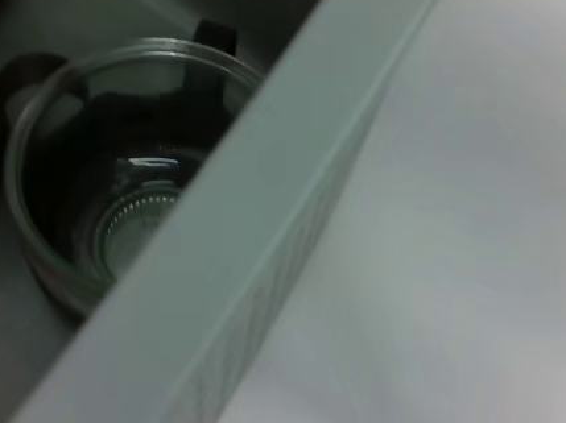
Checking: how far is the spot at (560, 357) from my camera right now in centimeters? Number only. 24
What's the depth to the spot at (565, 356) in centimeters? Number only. 24
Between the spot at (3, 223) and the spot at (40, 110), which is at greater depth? spot at (3, 223)
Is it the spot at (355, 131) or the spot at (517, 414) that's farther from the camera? spot at (517, 414)
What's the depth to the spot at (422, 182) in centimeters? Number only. 26
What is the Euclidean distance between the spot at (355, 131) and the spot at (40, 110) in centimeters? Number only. 14
